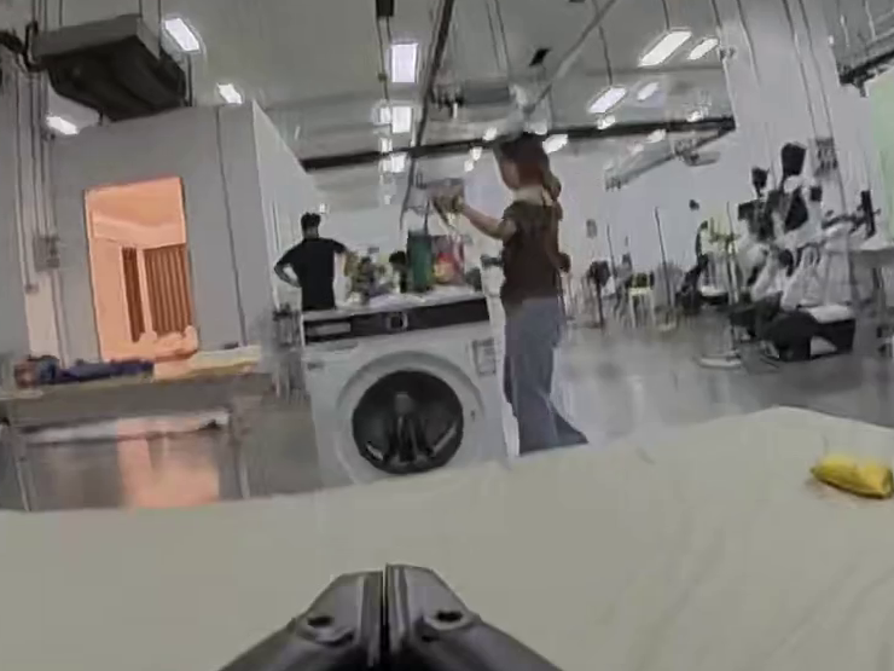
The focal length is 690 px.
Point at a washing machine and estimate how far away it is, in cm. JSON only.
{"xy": [405, 389], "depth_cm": 215.7}
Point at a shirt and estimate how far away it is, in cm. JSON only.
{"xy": [308, 260], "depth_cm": 624.7}
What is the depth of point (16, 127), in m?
6.26
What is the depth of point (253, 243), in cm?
702.1
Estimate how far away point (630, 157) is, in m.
8.39
